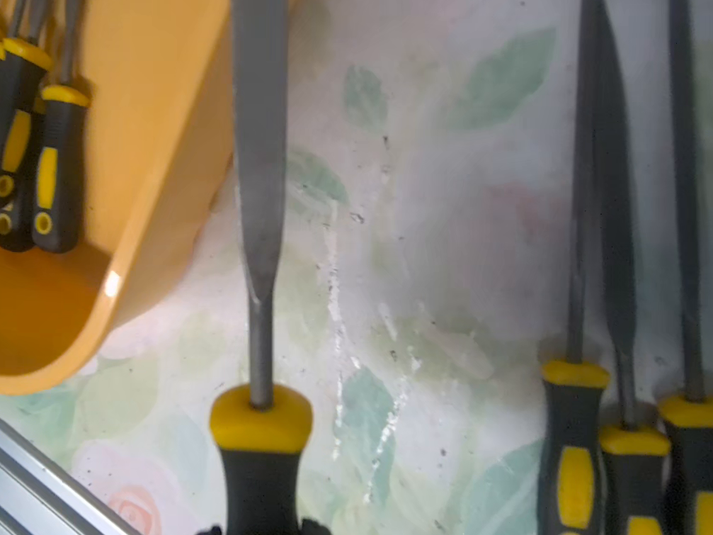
Does pixel x=454, y=47 fall at a range of less than 9 cm from the camera? -> No
Checking: how far is pixel x=500, y=318 from pixel x=379, y=183 in cm? -> About 5.6 cm
Checking: how far is pixel x=500, y=318 from my camera right now in cm? -> About 16.9 cm
What's the z-distance of pixel x=683, y=443 from the camera in cm? -> About 15.9 cm
the depth at pixel x=109, y=199 in cm? -> About 17.8 cm
